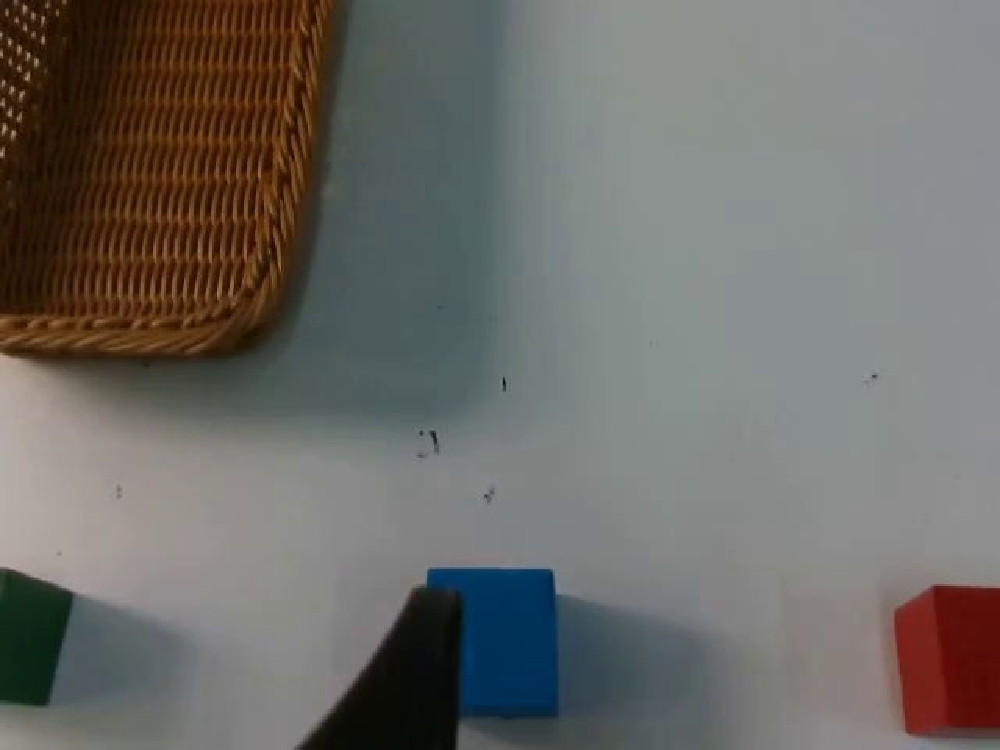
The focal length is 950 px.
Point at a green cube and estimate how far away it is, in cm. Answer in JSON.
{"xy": [36, 605], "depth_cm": 39.8}
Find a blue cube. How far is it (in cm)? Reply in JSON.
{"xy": [508, 605], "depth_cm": 35.7}
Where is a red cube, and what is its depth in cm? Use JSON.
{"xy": [949, 625], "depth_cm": 33.8}
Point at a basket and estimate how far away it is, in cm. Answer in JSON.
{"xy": [158, 117], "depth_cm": 52.4}
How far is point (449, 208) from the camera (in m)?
0.49
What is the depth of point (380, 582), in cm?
41.8
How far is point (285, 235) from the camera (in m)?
0.45
